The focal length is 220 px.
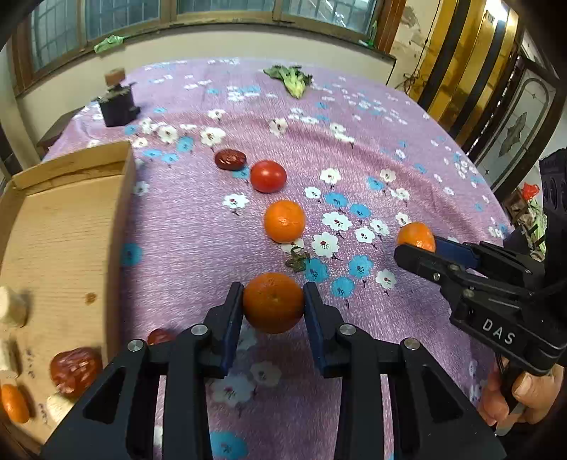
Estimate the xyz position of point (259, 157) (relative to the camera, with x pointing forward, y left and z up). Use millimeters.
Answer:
(220, 14, 79)

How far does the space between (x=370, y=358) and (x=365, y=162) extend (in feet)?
0.762

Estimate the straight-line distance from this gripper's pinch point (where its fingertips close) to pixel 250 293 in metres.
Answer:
0.026

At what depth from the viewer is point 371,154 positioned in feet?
0.753

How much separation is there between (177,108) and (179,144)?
11.6 centimetres

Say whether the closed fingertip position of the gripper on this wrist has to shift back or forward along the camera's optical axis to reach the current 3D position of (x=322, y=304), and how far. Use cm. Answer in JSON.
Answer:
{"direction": "back", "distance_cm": 3.4}

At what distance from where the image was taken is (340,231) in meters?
0.186

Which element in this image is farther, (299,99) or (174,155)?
(299,99)

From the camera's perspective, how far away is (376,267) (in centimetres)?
16.9

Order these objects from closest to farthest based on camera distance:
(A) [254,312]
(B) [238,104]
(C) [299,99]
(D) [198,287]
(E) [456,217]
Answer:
1. (A) [254,312]
2. (D) [198,287]
3. (E) [456,217]
4. (B) [238,104]
5. (C) [299,99]

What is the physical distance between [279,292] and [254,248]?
65 mm

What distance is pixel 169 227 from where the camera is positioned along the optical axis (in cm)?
16.5

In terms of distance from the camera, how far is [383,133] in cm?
31.7

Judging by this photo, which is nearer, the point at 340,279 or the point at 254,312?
the point at 254,312

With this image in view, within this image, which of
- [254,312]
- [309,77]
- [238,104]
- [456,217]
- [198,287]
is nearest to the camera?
[254,312]

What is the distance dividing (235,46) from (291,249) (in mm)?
1256

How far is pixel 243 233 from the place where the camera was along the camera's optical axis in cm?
17.1

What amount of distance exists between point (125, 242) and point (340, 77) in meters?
0.650

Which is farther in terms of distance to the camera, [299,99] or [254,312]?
[299,99]

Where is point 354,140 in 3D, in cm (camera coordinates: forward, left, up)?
(23.3, -9.8, 11.0)

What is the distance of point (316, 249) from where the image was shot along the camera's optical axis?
17.2 centimetres

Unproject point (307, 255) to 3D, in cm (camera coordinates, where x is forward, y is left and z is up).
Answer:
(16.7, -2.7, -1.8)

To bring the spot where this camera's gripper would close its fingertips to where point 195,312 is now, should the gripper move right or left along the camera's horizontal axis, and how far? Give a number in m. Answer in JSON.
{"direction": "left", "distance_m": 0.051}

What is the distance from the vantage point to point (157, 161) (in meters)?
0.206

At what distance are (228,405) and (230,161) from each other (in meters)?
0.200

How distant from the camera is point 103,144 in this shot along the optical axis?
15.5cm

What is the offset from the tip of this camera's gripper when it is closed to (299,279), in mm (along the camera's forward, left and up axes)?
(25, -19, 1)
